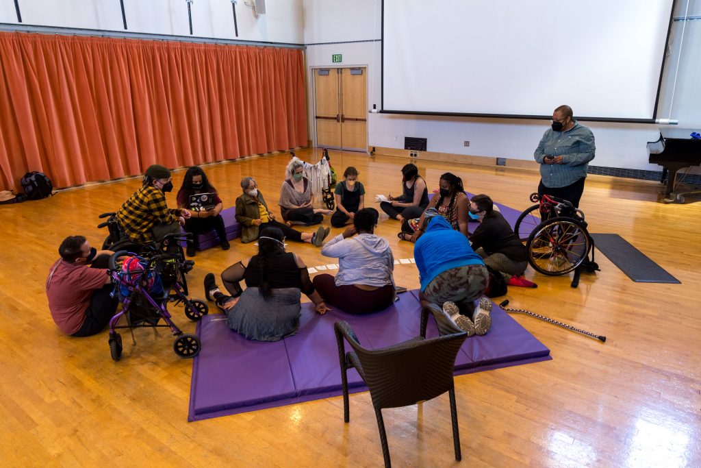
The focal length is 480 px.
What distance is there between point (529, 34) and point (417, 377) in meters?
7.89

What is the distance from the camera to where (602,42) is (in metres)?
7.62

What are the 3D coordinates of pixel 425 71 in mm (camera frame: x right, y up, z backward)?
(1503, 3252, -9570)

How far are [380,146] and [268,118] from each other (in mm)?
2628

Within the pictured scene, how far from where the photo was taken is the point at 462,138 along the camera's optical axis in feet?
32.2

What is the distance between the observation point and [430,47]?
9.40m

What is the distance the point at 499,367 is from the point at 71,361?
9.34 feet

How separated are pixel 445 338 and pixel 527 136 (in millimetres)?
7804

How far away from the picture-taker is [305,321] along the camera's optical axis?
355 cm

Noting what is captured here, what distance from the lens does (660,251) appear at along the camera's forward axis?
16.6 ft

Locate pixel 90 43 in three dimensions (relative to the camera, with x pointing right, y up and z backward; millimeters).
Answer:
(-4103, 2997, -7520)

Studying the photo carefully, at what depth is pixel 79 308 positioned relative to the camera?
132 inches

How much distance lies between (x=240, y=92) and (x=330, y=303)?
7534mm

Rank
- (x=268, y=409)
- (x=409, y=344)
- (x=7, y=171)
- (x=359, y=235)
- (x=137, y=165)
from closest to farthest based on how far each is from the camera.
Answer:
1. (x=409, y=344)
2. (x=268, y=409)
3. (x=359, y=235)
4. (x=7, y=171)
5. (x=137, y=165)

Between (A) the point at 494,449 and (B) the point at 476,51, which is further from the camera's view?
(B) the point at 476,51

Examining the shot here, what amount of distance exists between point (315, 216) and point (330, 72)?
21.2ft

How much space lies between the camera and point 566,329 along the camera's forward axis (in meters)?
3.55

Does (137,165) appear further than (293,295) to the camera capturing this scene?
Yes

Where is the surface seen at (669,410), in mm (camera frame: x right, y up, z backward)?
(1811, -1001, -2707)

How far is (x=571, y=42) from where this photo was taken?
7895mm

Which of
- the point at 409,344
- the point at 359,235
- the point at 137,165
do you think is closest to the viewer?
the point at 409,344

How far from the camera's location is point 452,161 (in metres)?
10.1

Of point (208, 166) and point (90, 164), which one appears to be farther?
point (208, 166)
